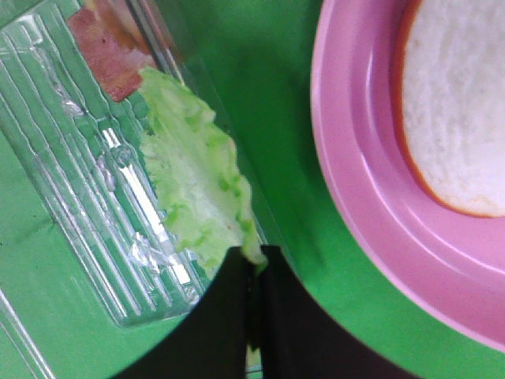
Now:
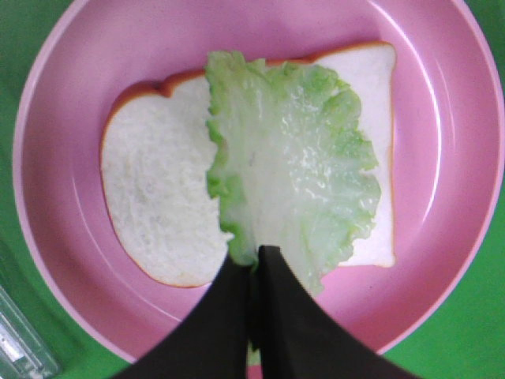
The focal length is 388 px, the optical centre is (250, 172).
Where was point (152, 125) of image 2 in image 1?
out of view
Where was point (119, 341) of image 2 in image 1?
[384, 260]
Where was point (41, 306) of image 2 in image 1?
[291, 211]
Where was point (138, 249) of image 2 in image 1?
[426, 157]
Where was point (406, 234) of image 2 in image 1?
out of view
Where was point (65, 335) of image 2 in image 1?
[308, 246]
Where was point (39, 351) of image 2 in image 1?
hidden
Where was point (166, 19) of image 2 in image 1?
out of view
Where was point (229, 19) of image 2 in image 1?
out of view
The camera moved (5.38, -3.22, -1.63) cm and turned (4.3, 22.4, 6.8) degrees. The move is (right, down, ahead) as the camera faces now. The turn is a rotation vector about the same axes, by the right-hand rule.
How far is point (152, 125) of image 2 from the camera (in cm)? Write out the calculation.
Match in image 1: out of view, so can't triangulate
Estimated depth ≈ 15.7 cm
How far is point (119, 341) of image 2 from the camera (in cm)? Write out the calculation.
Match in image 1: (384, 260)
Lens distortion: small
With the camera's turn undone = (384, 260) rotated by (-4.3, -22.4, -6.8) degrees = (239, 278)
Parallax in x = 239 - 119 = 120 px
Pixels from centre = 239 - 250 = -11 px
Depth = (focal length × move right - pixels from centre × move ahead) / parallax = (388 × 5.38 - (-11) × (-1.63)) / 120 = (2087.44 - 17.93) / 120 = 2069.51 / 120 = 17.2 cm
